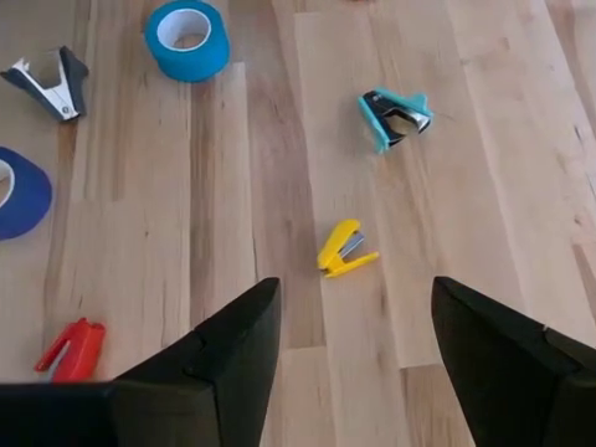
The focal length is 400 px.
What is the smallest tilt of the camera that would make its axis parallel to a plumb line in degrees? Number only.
19

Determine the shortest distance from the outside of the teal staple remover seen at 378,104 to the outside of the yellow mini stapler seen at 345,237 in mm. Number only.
59

